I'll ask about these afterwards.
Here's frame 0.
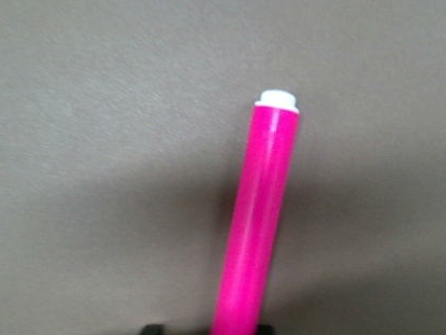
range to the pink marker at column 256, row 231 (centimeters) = 12.9
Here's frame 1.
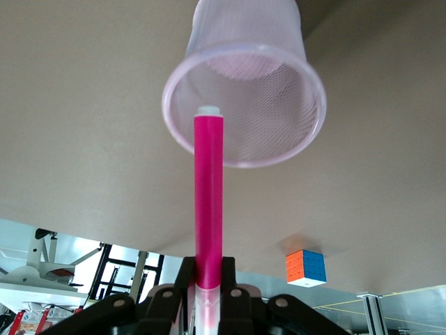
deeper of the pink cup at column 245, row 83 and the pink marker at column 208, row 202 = pink cup
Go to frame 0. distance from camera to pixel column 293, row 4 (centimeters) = 14.2
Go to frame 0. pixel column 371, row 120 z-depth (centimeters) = 14.4
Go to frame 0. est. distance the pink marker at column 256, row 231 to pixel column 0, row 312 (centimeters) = 9.7
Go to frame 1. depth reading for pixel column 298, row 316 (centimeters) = 10.0
